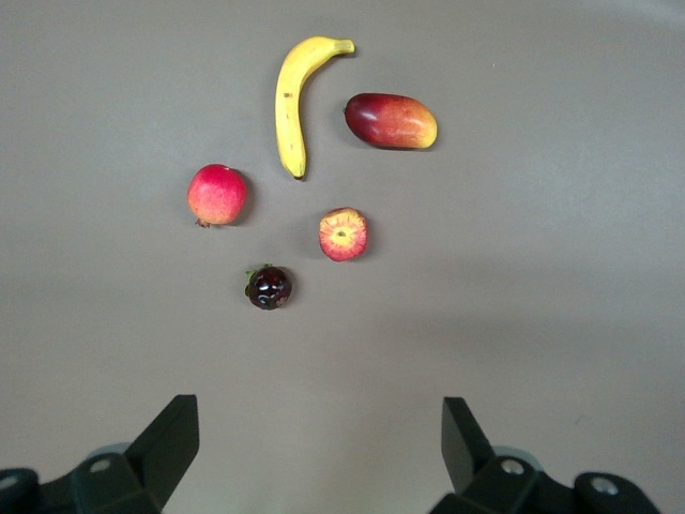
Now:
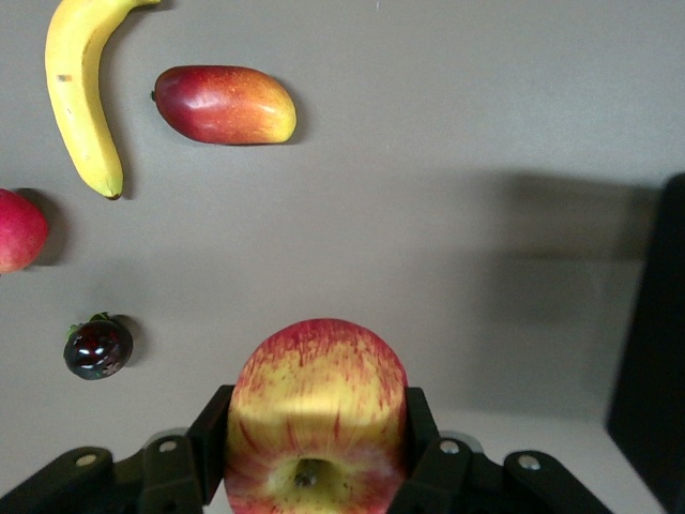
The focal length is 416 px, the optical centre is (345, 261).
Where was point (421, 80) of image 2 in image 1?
[519, 115]
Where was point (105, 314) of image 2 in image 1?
[272, 265]
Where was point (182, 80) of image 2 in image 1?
[367, 101]
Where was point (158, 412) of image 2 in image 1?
[297, 347]
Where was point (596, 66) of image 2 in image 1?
[639, 114]
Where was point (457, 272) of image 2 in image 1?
[535, 251]
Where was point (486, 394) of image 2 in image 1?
[551, 349]
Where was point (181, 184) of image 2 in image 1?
[344, 174]
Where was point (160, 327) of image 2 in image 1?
[310, 278]
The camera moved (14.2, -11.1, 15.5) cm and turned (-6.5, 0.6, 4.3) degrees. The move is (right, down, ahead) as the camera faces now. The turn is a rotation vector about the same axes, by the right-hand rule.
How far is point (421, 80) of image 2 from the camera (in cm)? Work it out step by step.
Match in image 1: (519, 115)
Lens distortion: small
Corrected for the turn = (519, 115) rotated by (6.5, -0.6, -4.3) degrees = (509, 47)
Disparity in x = 509 - 421 = 88 px
Pixels from centre = 509 - 345 = 164 px
Depth = (focal length × move right - pixels from centre × move ahead) / disparity = (416 × 14.2 - 164 × 15.5) / 88 = (5907.2 - 2542) / 88 = 3365.2 / 88 = 38.2 cm
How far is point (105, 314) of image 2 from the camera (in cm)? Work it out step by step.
Match in image 1: (272, 265)
Lens distortion: small
Corrected for the turn = (272, 265) rotated by (6.5, -0.6, -4.3) degrees = (266, 223)
Disparity in x = 266 - 105 = 161 px
Pixels from centre = 266 - 345 = -79 px
Depth = (focal length × move right - pixels from centre × move ahead) / disparity = (416 × 14.2 - (-79) × 15.5) / 161 = (5907.2 - (-1224.5)) / 161 = 7131.7 / 161 = 44.3 cm
